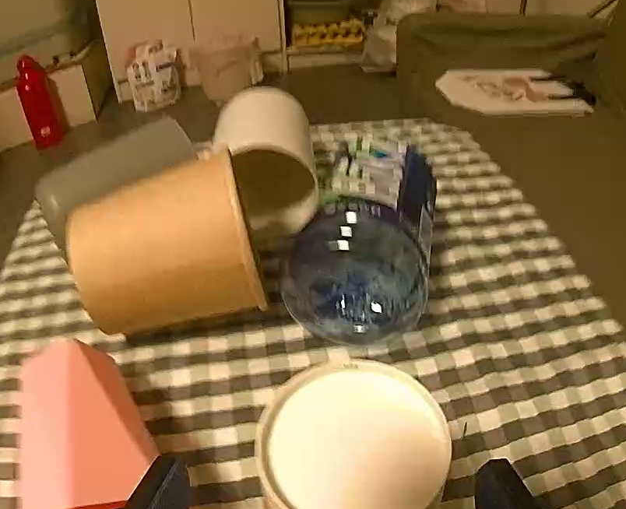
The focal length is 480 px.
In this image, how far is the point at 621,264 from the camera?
1.895 feet

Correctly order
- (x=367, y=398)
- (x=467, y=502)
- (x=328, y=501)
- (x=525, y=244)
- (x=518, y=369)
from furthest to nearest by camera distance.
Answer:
(x=525, y=244), (x=518, y=369), (x=467, y=502), (x=367, y=398), (x=328, y=501)

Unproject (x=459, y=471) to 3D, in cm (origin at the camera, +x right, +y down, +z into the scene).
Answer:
(6.4, 9.3, 18.6)

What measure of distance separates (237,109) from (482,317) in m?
0.210

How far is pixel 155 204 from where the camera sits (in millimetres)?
215

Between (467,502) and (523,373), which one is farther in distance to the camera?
(523,373)

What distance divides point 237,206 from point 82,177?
0.127 metres

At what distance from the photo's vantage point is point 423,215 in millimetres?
245

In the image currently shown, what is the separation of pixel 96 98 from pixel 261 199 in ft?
5.838

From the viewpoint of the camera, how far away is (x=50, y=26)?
4.835ft

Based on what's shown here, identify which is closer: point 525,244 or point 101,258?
point 101,258

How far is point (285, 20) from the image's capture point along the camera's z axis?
1820 millimetres

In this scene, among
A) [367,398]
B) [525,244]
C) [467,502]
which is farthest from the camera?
[525,244]

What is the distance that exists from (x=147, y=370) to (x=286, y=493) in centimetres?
15.0

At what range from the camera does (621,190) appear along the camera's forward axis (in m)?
0.713

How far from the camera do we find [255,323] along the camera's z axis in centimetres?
25.7

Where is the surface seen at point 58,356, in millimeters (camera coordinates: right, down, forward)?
(-111, 40, 184)

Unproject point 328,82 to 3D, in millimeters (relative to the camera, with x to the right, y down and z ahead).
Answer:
(54, -677, 1796)

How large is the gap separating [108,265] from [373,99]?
1.596 meters

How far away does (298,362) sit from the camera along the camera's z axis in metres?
0.236

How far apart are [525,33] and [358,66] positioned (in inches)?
39.83

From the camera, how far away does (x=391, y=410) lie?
0.125 metres
